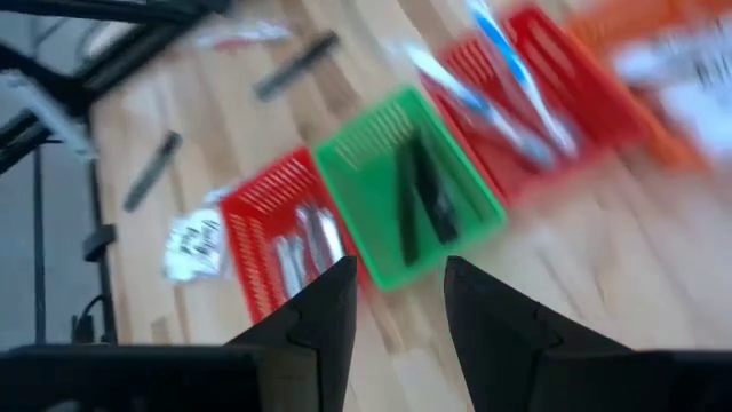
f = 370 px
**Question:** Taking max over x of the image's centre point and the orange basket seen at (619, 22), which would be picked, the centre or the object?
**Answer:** the object

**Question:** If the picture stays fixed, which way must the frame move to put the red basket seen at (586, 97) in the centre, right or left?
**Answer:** right

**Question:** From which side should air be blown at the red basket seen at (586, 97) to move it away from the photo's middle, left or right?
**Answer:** left

